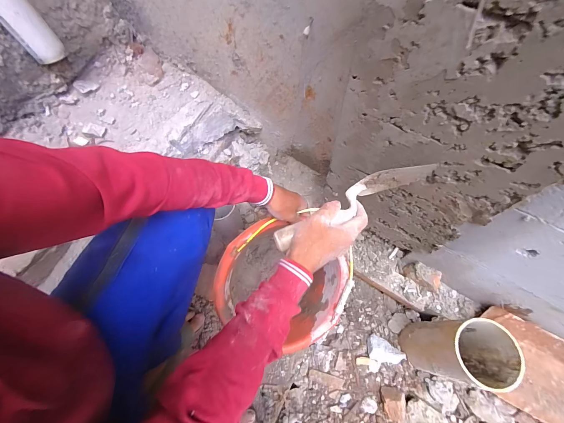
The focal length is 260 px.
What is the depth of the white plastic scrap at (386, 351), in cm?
67.9
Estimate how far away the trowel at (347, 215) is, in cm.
41.6
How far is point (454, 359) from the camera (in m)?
0.50
